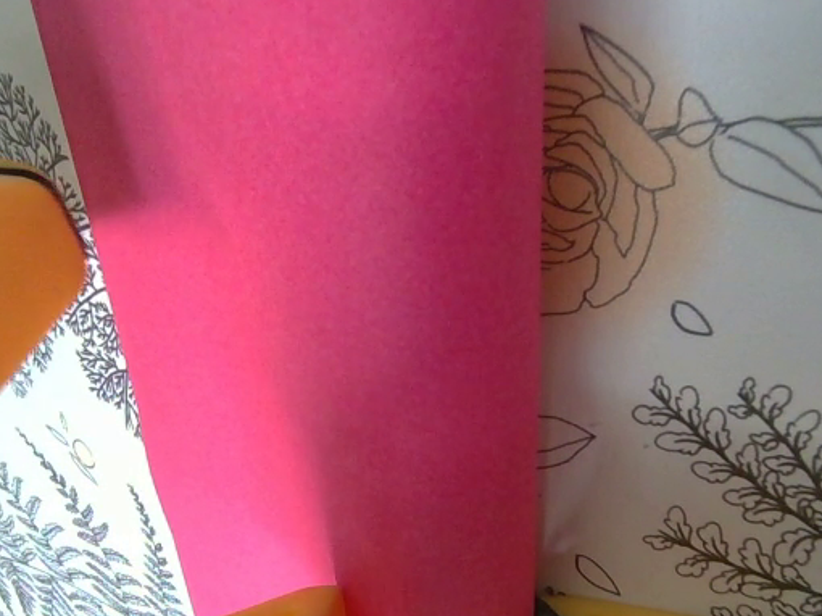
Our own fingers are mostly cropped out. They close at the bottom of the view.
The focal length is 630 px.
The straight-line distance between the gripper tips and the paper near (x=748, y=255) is 6.4 cm.
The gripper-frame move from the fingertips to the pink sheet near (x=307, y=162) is 1.6 cm left, 6.3 cm up and 0.4 cm forward.
